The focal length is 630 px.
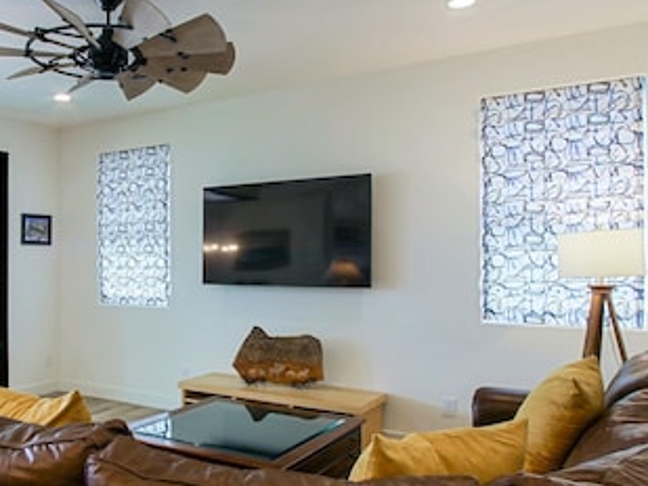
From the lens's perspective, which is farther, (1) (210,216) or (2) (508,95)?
(1) (210,216)

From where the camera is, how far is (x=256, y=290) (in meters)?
4.87

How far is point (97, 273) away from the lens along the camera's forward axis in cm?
560

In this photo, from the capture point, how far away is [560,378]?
2.16 meters

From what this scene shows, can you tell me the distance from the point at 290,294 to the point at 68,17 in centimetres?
283

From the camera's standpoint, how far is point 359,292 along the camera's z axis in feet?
14.9

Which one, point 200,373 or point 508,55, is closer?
point 508,55

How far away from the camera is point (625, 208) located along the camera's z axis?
13.0ft

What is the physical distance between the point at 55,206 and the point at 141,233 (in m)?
1.03

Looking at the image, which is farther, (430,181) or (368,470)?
(430,181)

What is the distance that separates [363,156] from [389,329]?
1203 millimetres

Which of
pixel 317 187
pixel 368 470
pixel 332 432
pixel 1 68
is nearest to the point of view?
pixel 368 470

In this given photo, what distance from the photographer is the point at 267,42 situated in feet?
12.5

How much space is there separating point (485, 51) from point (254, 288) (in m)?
2.24

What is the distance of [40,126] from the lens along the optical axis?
18.1 feet

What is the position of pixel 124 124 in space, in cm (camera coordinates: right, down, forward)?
(-178, -106, 544)

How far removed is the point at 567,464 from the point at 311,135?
10.5ft

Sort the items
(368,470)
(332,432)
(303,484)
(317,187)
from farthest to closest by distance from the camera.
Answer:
1. (317,187)
2. (332,432)
3. (368,470)
4. (303,484)

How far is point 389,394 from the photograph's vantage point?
4.40 metres

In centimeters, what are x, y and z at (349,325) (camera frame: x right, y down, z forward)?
(15, 58, 455)

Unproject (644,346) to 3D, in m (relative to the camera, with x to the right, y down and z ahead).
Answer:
(1.71, 0.58, 3.91)

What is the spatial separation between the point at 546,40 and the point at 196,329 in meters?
3.18

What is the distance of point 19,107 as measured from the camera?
487cm
